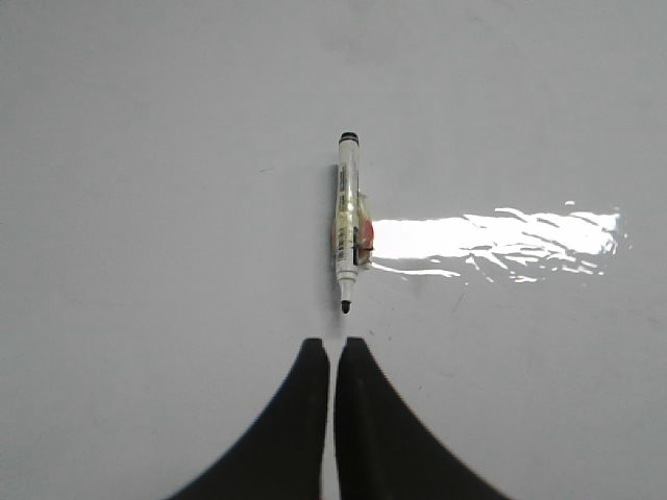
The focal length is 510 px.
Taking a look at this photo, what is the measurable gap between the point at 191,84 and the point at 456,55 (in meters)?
0.233

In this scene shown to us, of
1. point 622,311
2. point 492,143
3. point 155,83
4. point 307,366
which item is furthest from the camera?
point 155,83

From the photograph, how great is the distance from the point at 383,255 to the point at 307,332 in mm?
76

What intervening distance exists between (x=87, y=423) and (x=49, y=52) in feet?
1.065

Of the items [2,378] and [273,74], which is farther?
[273,74]

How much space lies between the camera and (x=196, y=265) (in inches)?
14.13

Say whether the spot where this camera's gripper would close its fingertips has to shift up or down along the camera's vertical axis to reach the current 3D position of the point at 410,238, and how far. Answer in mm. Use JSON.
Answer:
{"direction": "up", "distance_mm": 27}

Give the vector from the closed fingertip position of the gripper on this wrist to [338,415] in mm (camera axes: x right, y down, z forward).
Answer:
(1, 5, -12)

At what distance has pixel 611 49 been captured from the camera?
46.2 cm

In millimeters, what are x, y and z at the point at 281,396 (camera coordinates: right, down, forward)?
(-9, 27, 85)

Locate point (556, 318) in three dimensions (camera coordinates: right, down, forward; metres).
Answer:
(0.147, 0.059, 0.343)

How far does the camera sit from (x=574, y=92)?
0.439 metres

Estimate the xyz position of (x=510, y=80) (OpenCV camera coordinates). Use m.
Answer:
(0.151, -0.128, 0.445)

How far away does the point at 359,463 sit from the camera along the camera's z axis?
0.074m

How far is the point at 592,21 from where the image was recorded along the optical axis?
18.89 inches

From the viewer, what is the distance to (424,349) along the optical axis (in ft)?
1.086

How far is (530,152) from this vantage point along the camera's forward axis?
0.409m

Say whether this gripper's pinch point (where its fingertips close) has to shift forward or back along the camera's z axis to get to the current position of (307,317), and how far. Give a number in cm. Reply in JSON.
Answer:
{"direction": "forward", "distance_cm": 22.6}

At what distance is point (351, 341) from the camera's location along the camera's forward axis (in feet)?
0.366

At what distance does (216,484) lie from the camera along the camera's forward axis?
62mm

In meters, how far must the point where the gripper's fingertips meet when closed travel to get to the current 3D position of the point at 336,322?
0.225

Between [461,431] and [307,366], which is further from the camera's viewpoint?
[461,431]

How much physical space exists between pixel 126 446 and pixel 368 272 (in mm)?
183

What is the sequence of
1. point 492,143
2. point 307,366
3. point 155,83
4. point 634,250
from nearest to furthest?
point 307,366 < point 634,250 < point 492,143 < point 155,83

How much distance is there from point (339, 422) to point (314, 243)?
268mm

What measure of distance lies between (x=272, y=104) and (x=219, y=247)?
0.137 meters

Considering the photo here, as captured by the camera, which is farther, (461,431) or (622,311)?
(622,311)
